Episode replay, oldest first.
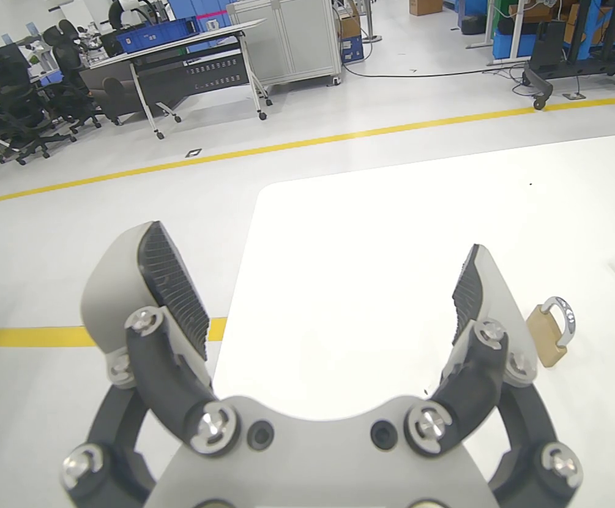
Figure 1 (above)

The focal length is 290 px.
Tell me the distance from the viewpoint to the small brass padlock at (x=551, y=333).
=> 0.23 metres
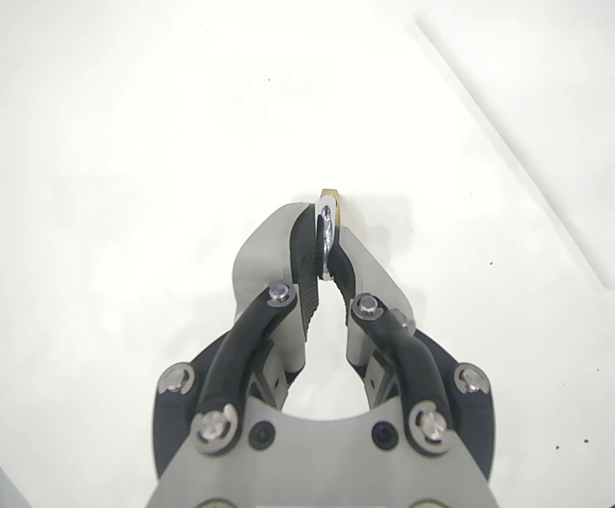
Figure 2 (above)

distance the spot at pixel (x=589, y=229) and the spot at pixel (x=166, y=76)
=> 0.26 metres
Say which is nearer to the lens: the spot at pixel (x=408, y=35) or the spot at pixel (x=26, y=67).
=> The spot at pixel (x=408, y=35)
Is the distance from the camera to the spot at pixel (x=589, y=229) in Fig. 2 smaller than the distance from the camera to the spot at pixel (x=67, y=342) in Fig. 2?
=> Yes
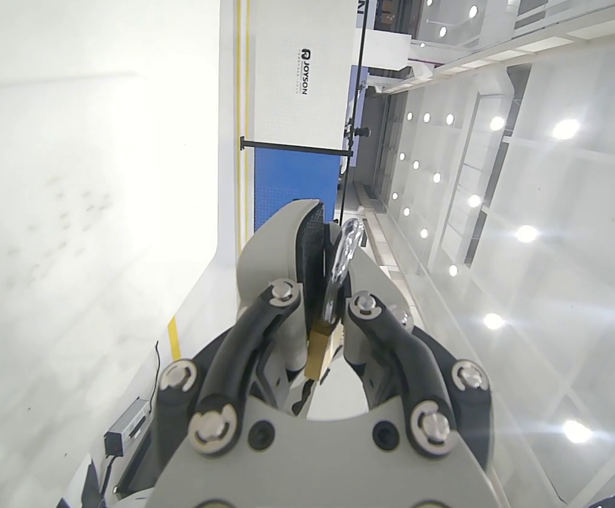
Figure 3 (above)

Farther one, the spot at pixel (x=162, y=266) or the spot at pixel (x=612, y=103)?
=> The spot at pixel (x=612, y=103)
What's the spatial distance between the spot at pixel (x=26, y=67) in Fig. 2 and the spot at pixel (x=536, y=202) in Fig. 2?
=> 0.32 metres
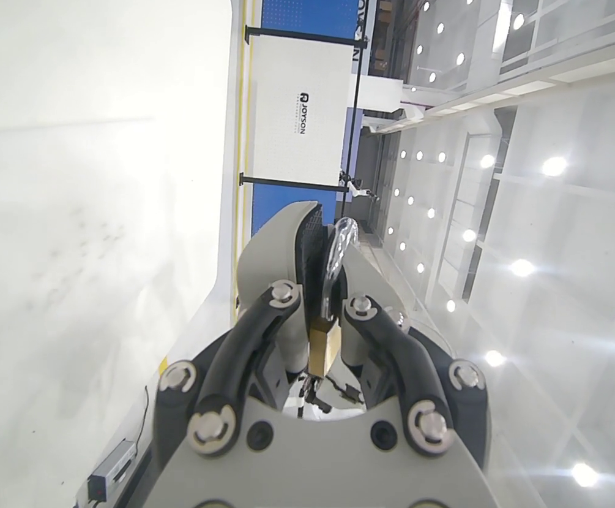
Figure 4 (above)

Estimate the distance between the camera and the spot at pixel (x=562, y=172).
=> 6.22 metres
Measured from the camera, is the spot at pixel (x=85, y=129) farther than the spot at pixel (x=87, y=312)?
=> No
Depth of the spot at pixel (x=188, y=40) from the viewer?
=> 0.39 metres
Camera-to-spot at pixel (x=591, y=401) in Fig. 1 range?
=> 0.22 metres
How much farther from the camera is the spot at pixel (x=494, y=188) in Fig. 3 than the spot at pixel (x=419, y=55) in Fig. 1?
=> 5.57 metres
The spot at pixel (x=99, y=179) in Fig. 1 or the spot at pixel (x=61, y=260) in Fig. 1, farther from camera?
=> The spot at pixel (x=99, y=179) in Fig. 1
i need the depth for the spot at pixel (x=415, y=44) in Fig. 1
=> 3.10 metres
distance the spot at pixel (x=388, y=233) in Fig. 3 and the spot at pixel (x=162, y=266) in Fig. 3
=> 12.11 metres
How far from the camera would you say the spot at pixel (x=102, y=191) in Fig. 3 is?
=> 0.29 metres
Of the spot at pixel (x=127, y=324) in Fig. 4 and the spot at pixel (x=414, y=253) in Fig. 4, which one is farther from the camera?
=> The spot at pixel (x=414, y=253) in Fig. 4
